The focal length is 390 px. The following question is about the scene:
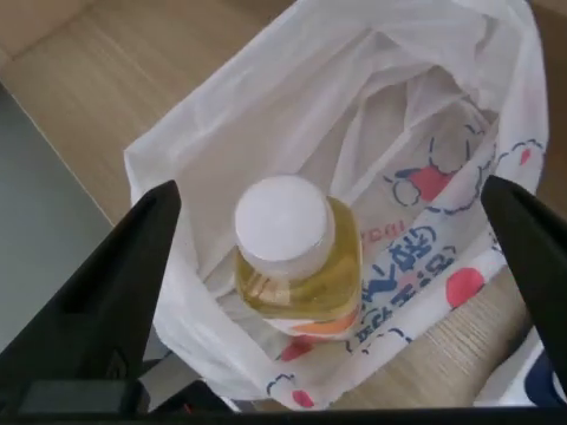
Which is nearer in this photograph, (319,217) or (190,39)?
(319,217)

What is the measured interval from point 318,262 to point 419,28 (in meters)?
0.263

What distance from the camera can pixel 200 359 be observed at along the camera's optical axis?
226 mm

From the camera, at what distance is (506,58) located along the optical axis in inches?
10.22

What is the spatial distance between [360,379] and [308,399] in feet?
0.102

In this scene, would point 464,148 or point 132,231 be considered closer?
point 132,231

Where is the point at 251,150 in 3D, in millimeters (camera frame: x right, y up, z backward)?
(-26, 51, -319)

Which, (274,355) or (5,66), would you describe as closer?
(274,355)

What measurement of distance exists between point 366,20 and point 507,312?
0.254 metres

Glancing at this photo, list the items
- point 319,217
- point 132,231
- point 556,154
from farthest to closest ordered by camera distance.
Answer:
1. point 556,154
2. point 319,217
3. point 132,231

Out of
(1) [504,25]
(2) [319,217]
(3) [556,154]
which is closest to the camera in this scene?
(2) [319,217]

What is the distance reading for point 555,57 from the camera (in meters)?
0.363

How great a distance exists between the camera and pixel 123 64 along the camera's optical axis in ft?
1.515

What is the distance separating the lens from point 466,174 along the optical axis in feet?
0.960

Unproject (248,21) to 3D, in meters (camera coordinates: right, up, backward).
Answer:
(-0.040, 0.226, -0.457)

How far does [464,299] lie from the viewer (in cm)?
21.2

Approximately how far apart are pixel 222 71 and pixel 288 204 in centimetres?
17.9

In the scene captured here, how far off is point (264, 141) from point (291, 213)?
19.3 centimetres

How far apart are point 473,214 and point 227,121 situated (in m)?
0.193

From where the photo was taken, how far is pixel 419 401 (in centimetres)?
26.2

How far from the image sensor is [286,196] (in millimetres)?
140

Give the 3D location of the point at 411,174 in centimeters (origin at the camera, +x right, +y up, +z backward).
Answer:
(11.1, 3.3, -32.8)

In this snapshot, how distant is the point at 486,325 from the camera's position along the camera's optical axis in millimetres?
271
